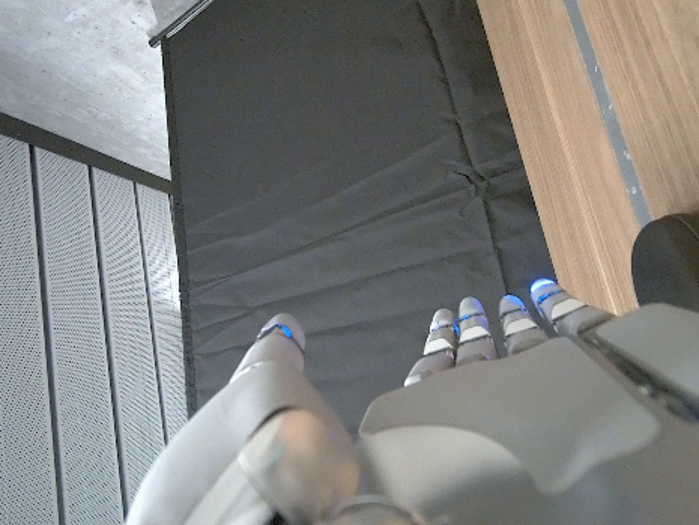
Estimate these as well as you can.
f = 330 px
* **camera depth of point (65, 68):** 120 cm
* **3D distance between point (299, 205) and point (65, 68):** 100 cm
* **depth of point (584, 63):** 25 cm
